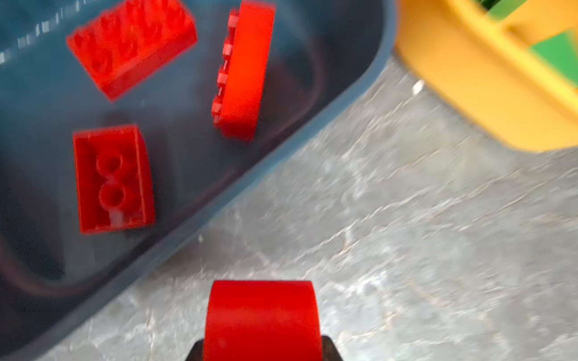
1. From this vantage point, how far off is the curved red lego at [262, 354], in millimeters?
73 millimeters
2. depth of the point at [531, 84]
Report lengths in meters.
0.156 meters
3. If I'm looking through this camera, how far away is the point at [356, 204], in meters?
0.193 meters
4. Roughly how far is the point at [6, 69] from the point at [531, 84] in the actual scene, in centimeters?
28.1 centimeters
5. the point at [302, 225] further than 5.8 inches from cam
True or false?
true
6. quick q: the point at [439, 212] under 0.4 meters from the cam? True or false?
true
